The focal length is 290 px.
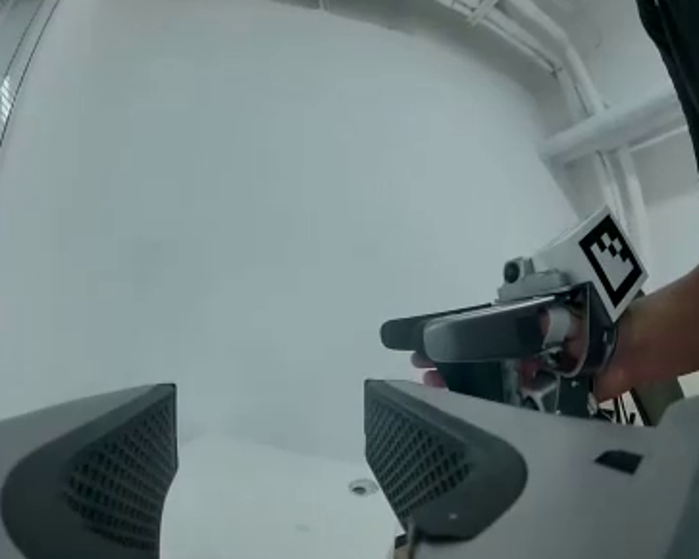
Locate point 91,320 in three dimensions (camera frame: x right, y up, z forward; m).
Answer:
(-0.751, -0.151, 0.656)

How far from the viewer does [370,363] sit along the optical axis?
43.47 inches

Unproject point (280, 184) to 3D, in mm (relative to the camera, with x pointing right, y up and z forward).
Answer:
(-240, 339, 972)

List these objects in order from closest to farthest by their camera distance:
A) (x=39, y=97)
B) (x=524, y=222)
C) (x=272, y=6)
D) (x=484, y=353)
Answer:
(x=484, y=353) < (x=39, y=97) < (x=272, y=6) < (x=524, y=222)

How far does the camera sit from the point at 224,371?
0.86m

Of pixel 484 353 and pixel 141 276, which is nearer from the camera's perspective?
pixel 484 353

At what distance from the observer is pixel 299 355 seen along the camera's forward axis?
0.97 m

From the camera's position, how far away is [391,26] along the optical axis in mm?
1326

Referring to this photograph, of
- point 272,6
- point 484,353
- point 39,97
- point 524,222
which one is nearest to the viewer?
point 484,353

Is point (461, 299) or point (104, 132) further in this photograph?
point (461, 299)

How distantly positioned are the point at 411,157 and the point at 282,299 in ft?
2.83

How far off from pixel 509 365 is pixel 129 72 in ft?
4.40

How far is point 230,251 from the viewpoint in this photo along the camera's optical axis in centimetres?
88.3

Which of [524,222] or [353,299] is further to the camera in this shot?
[524,222]

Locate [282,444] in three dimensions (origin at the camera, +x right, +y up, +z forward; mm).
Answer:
(-209, -574, 934)

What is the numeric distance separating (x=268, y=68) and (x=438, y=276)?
1.14m

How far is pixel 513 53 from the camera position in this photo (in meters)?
1.95

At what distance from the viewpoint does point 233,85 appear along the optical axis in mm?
904

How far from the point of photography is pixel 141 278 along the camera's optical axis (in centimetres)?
75.1

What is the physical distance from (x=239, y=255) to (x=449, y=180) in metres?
1.05

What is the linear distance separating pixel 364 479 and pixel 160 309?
73.1 cm

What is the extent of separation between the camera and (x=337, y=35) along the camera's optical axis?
1.15 m

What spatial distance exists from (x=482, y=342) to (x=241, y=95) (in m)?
1.15
